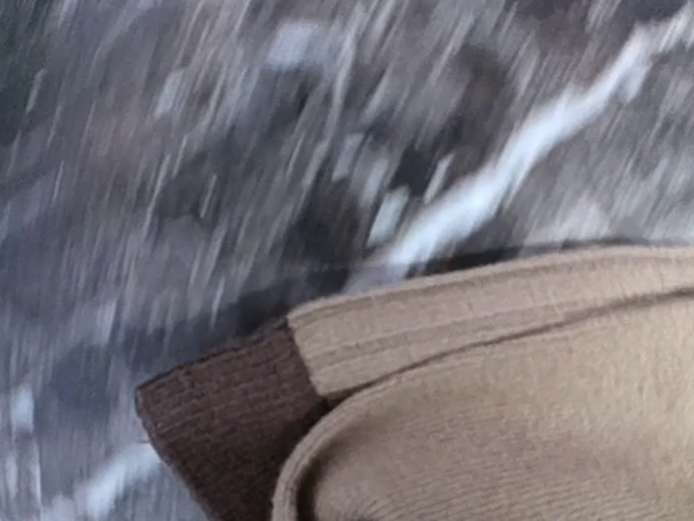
Q1. Depth comparison between the surface at <26, 473> and the surface at <566, 291>: which is farther?
A1. The surface at <26, 473>.

Q2. Please report the distance between the lens and the surface at <524, 222>.
A2. Roughly 8.8 cm.

Q3. Tell me the distance from the camera to the surface at <673, 410>.
A3. Roughly 8.1 cm.

Q4. distance camera the surface at <555, 253>
A4. Roughly 8.8 cm.

Q5. Distance of the surface at <151, 34> from camera < 18 cm? Return a boolean.
A5. True

Q6. Between the surface at <151, 34> and the surface at <555, 253>, what's the distance?
A6. Roughly 8.2 cm.

Q7. what depth is the surface at <656, 89> at
A7. Roughly 8.3 cm.

